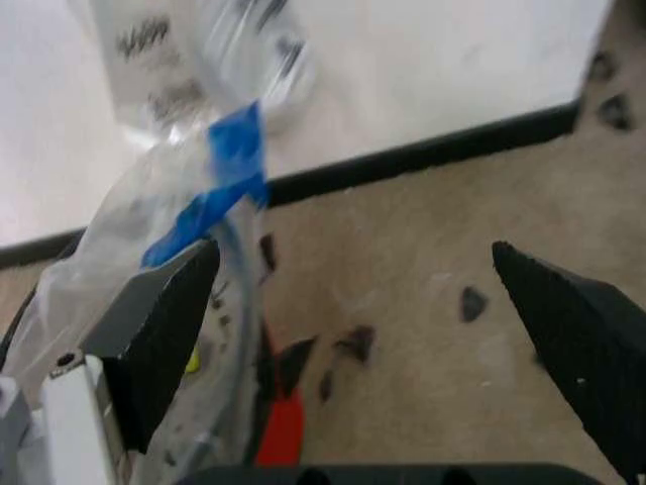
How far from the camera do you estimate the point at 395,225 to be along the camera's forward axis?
560 millimetres

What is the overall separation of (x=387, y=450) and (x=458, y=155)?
38.3 centimetres

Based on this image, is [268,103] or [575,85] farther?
[575,85]

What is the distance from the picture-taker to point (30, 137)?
52.9 cm

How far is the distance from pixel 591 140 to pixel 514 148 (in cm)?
11.9

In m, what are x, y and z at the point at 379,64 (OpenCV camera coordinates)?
(0.086, -0.195, 0.470)

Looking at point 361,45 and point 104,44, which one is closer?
point 104,44

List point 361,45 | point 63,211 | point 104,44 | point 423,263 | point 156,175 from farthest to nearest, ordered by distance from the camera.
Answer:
point 63,211
point 423,263
point 361,45
point 104,44
point 156,175

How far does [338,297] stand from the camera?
529 millimetres

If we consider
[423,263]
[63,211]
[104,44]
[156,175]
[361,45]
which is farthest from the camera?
[63,211]

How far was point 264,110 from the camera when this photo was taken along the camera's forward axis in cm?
41.8

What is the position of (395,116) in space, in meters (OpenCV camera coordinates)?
(0.121, -0.155, 0.526)

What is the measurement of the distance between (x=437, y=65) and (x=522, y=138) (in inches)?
7.86

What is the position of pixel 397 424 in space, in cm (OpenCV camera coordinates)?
(10.2, 17.6, 42.8)

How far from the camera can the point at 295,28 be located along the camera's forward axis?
0.417 m

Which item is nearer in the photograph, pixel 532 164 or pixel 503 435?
pixel 503 435

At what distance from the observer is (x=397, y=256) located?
0.536 meters

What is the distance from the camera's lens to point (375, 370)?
0.466m

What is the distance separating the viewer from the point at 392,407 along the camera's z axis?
0.439 m

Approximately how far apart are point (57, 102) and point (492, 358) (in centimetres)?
68.8

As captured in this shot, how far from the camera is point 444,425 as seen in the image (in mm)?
414

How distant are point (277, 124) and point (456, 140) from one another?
0.313m

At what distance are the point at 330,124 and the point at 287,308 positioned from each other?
23.6 centimetres
